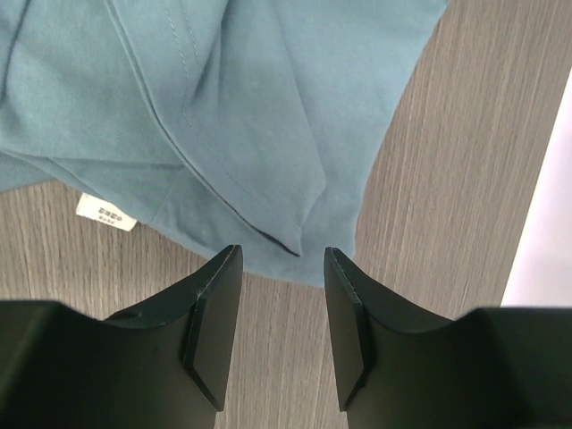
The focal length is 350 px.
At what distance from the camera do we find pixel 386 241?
250 millimetres

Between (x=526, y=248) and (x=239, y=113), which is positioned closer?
(x=239, y=113)

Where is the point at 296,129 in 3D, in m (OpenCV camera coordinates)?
(0.005, -0.046, 0.191)

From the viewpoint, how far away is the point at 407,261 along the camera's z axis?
0.265 m

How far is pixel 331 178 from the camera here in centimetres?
21.0

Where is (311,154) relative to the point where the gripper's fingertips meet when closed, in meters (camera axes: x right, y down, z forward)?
(0.016, -0.051, 0.042)

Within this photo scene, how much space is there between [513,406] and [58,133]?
155 millimetres

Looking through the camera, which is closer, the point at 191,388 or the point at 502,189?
the point at 191,388

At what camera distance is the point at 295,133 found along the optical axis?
0.624 feet

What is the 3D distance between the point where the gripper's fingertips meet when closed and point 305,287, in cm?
8.9

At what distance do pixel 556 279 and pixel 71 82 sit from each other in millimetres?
385

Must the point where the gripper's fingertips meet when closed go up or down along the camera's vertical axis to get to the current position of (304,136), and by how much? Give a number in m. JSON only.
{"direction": "up", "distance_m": 0.061}

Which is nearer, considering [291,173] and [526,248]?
[291,173]

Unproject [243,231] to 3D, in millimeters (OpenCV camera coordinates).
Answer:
(-23, 9, 186)

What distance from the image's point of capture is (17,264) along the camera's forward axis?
15.9 centimetres

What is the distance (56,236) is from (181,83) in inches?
3.72

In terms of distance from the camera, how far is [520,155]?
0.285 m

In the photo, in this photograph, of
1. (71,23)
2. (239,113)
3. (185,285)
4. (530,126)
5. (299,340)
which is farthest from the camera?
(530,126)

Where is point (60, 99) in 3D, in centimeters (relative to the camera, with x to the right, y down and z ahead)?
(-8.7, -4.4, 13.3)

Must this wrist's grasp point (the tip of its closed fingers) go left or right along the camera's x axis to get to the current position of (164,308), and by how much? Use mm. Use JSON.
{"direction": "left", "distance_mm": 26}

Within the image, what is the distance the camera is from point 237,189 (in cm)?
15.8

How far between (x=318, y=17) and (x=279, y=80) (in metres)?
0.040

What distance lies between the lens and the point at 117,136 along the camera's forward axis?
14.3 cm

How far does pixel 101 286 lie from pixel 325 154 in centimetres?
14.1

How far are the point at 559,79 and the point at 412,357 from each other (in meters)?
0.330

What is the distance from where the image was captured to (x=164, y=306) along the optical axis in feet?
0.273

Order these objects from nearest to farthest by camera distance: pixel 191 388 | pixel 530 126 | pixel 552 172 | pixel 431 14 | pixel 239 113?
pixel 191 388 < pixel 239 113 < pixel 431 14 < pixel 530 126 < pixel 552 172
